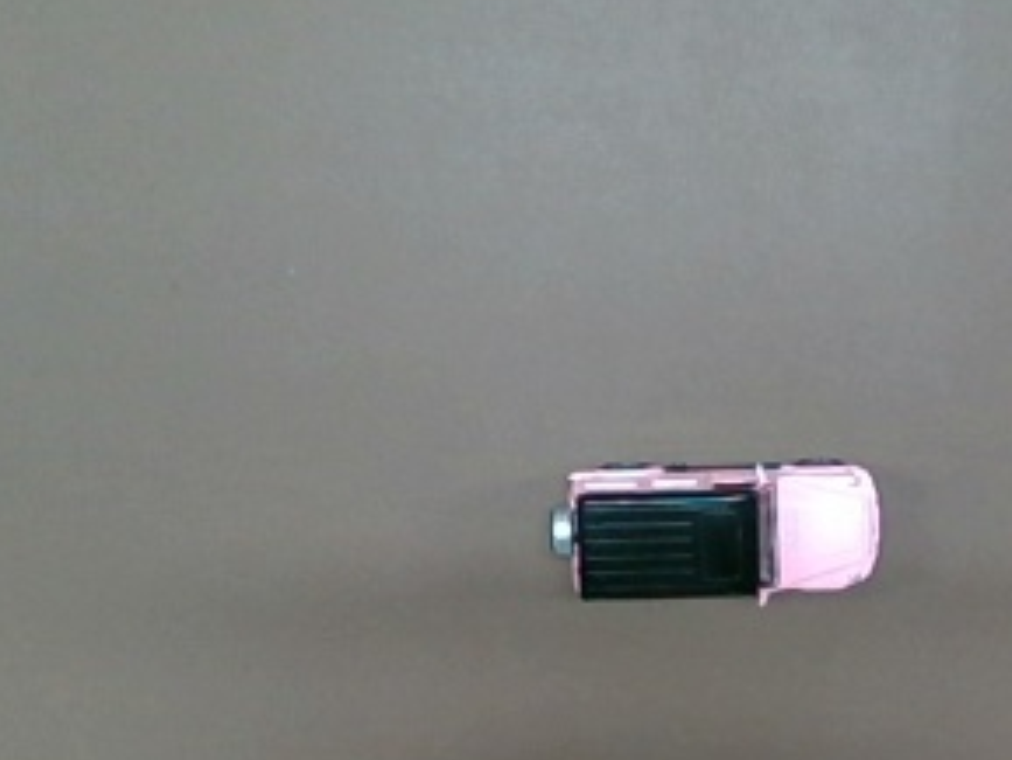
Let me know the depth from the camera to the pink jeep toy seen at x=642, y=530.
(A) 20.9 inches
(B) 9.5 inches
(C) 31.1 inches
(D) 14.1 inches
(A) 20.9 inches
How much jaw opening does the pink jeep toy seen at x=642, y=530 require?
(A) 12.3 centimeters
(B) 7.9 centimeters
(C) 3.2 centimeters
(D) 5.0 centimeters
(D) 5.0 centimeters
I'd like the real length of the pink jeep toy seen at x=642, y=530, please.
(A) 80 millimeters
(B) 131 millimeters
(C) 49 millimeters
(B) 131 millimeters
